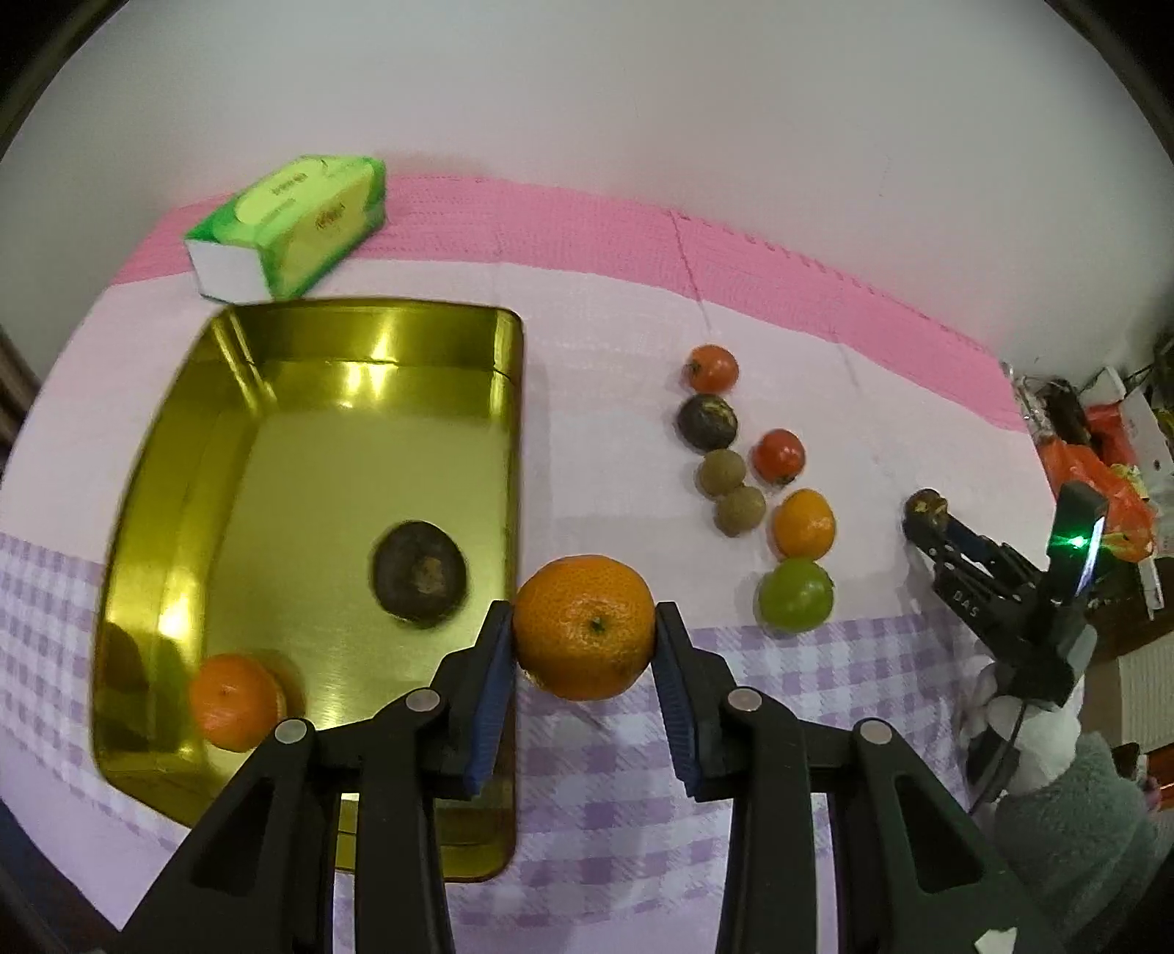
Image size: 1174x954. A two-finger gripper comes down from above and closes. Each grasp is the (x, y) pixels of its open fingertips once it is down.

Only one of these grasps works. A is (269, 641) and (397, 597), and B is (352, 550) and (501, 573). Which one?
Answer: B

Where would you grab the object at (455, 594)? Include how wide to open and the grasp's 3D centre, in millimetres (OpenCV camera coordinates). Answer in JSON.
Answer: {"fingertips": [[354, 605], [486, 556]], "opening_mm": 61, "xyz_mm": [-69, 34, 177]}

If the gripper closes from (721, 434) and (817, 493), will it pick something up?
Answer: No

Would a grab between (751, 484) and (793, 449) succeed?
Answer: Yes

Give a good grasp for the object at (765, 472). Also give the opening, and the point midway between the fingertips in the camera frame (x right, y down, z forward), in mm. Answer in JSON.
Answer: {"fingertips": [[736, 451], [805, 480]], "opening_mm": 51, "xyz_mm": [111, -20, 253]}

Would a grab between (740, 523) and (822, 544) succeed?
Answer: No

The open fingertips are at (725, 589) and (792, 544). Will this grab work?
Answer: No

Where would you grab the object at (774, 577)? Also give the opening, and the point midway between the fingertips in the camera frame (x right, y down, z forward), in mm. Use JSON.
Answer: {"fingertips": [[763, 550], [803, 655]], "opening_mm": 59, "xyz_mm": [102, 53, 212]}

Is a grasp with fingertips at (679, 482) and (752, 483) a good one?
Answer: Yes

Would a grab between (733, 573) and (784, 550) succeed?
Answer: No

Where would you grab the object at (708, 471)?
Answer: [[688, 450], [745, 552]]

